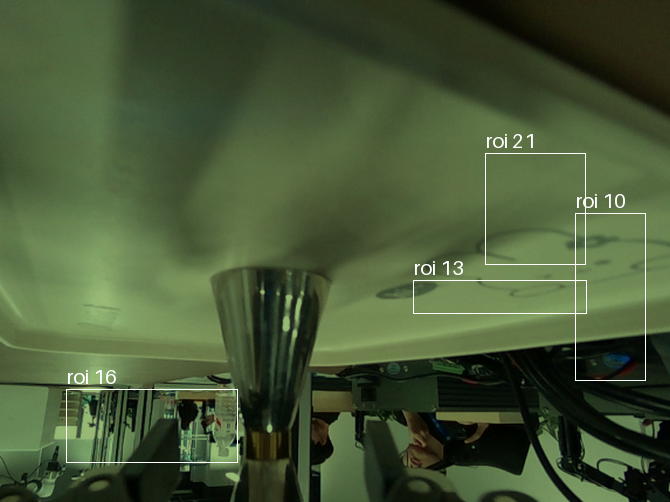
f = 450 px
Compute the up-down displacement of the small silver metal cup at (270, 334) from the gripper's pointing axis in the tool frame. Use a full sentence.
Looking through the wrist camera, the vertical separation between the gripper's forward line and the small silver metal cup at (270, 334) is 0.050 metres up.

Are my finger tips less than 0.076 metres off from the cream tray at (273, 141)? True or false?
False.

